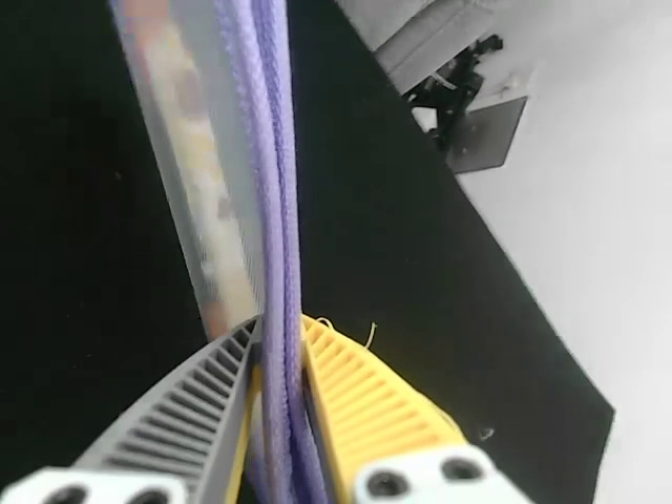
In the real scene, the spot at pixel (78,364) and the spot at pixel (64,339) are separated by 0.6 inches, point to point.
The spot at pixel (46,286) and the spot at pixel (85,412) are 2.8 inches apart.
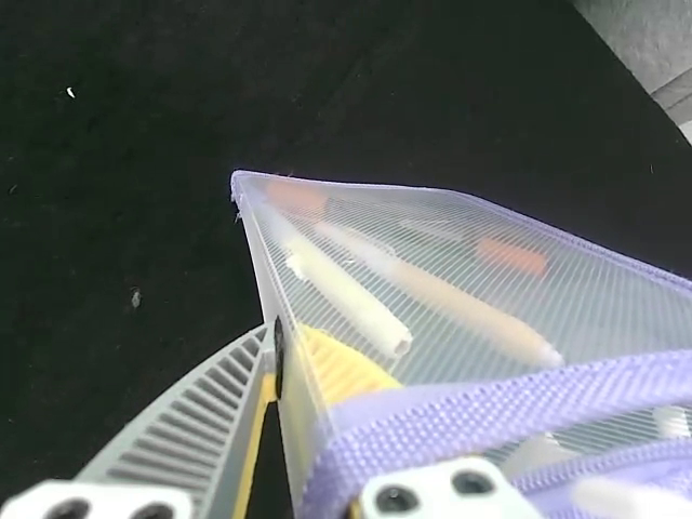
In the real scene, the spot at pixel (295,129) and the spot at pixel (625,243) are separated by 10.9 inches, point to point.
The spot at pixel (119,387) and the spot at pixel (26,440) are 2.1 inches apart.
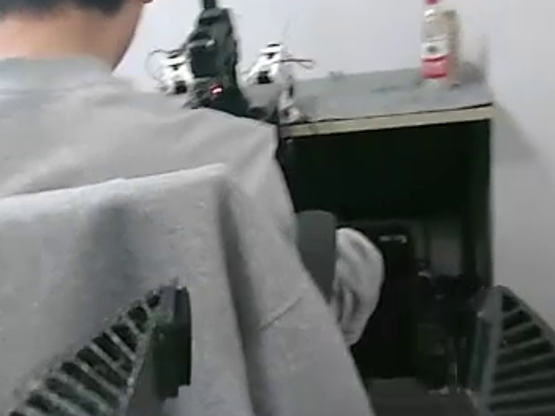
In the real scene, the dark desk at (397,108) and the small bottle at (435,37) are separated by 10.9 inches, point to point.
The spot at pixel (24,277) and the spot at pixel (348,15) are 57.2 inches apart.
